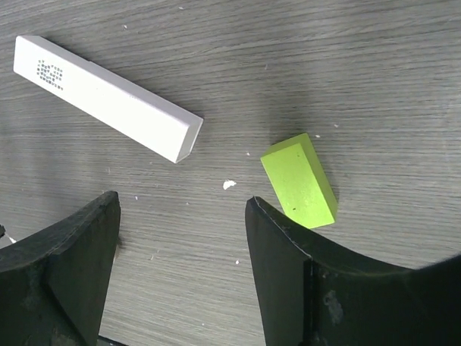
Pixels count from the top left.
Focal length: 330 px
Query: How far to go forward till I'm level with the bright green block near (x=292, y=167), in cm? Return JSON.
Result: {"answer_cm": 3.3}
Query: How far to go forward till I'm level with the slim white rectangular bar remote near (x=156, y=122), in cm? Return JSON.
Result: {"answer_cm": 7.3}
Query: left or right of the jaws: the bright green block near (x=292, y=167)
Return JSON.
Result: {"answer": "right"}
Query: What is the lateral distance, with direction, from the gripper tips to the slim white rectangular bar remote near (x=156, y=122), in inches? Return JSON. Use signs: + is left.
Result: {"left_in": 0.7}
